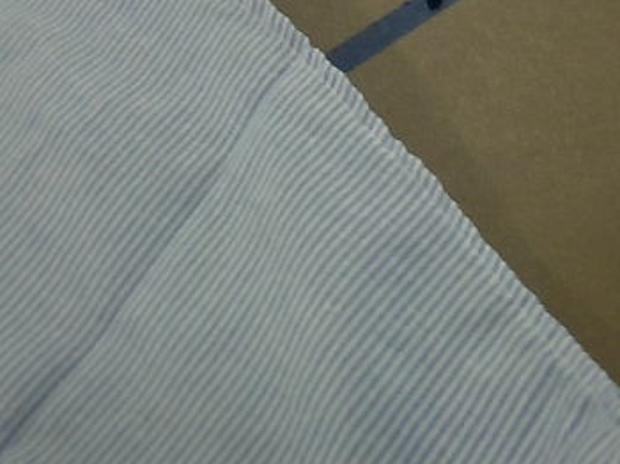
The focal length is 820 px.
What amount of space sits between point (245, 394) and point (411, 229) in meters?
0.055

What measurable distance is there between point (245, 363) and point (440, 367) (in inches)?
1.83

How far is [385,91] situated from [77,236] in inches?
3.54

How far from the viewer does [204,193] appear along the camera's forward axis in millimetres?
213

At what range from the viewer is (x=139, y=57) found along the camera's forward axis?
23.3 centimetres

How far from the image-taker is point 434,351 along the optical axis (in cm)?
18.5

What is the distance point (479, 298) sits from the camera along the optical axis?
186 millimetres

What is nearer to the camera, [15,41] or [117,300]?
[117,300]

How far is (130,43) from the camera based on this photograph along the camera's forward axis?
23.6cm

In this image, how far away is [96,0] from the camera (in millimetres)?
245

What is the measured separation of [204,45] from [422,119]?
0.209ft

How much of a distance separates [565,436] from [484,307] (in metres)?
0.033

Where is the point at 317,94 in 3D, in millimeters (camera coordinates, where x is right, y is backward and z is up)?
(2, -211, 35)

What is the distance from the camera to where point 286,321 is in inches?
7.76

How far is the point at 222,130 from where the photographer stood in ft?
0.713

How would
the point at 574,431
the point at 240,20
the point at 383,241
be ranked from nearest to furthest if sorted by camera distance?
1. the point at 574,431
2. the point at 383,241
3. the point at 240,20

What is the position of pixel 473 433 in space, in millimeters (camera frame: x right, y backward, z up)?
(36, -177, -44)

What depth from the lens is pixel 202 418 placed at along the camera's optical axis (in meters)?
0.196

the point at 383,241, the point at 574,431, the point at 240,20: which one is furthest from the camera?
the point at 240,20

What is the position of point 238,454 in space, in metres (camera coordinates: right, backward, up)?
(-0.016, -0.191, -0.050)

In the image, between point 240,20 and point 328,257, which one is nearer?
point 328,257

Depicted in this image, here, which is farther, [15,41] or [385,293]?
[15,41]

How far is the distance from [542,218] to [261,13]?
0.095 meters
